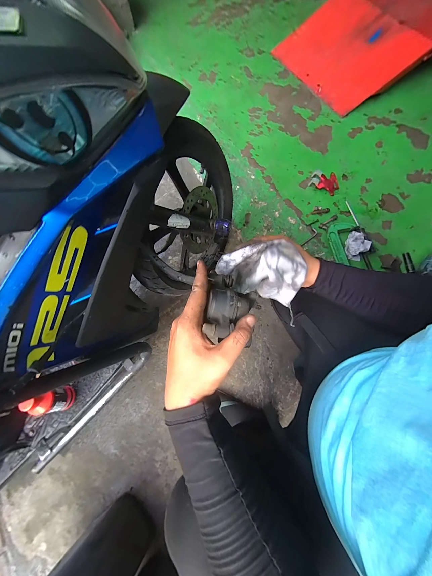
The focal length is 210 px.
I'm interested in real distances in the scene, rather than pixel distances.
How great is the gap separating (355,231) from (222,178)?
52.2 centimetres

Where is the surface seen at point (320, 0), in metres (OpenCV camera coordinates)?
(0.638, -1.749, 1.272)

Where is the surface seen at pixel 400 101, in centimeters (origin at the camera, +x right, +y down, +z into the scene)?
(96.9, -97.9, 109.5)

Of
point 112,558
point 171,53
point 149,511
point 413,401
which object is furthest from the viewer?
point 171,53

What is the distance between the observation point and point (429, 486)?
0.146 meters

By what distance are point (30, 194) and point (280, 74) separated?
1462 millimetres

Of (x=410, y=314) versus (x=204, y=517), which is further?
(x=410, y=314)

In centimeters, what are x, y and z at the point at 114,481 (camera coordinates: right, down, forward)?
(-37.2, 70.7, 76.5)

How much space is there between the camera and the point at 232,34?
1186mm

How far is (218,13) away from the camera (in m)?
1.244

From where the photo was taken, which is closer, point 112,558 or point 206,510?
point 206,510

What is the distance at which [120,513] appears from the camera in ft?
2.151

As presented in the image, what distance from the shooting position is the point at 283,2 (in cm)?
131.3

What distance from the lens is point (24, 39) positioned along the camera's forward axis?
0.140m

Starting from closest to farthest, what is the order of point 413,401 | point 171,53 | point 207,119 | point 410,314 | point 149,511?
point 413,401 → point 410,314 → point 149,511 → point 207,119 → point 171,53

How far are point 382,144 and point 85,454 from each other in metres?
1.795

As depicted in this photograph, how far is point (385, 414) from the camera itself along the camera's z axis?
20.7cm

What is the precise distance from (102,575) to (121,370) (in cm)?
50.2

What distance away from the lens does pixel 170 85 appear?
441 millimetres

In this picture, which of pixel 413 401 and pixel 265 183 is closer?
pixel 413 401

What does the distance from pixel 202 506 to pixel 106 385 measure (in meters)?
0.450

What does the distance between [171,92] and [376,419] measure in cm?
65.3

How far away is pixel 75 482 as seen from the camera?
2.572 ft
